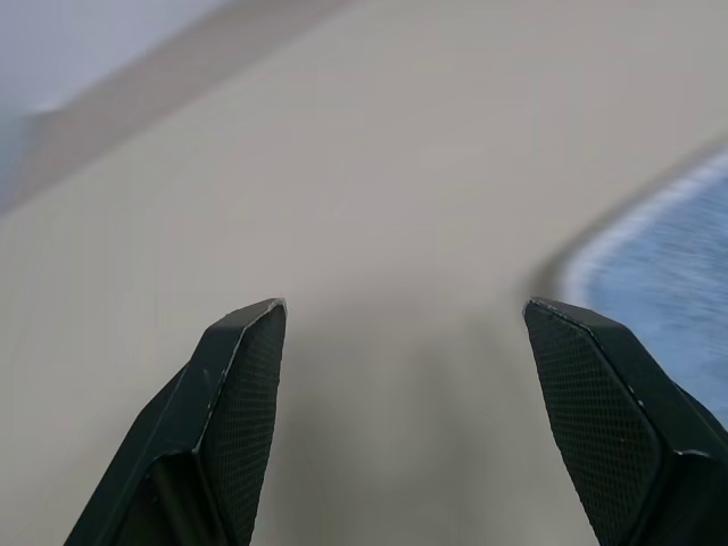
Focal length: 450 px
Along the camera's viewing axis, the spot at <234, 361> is 6.9 cm out.
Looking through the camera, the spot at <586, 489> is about 7.5 cm away.
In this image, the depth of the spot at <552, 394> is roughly 8.8 cm.
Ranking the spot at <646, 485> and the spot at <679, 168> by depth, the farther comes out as the spot at <679, 168>.
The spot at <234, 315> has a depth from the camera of 8.6 cm.
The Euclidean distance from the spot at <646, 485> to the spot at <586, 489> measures 1.7 cm.
